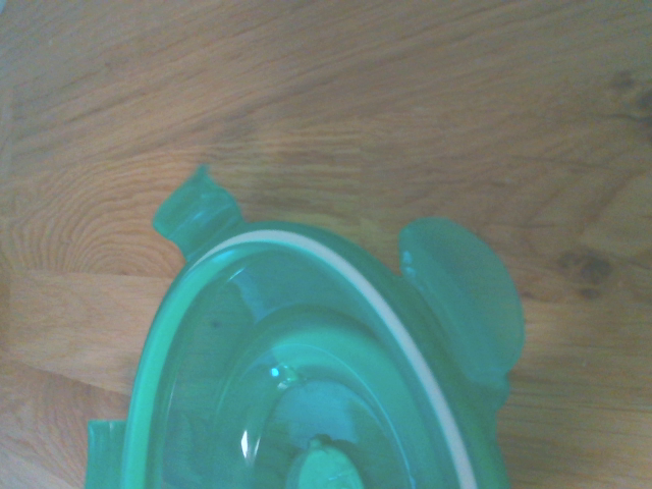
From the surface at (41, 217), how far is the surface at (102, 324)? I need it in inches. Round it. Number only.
3
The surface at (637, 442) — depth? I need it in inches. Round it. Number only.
5
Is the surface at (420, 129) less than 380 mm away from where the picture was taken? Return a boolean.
True
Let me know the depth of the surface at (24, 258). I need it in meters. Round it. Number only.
0.34
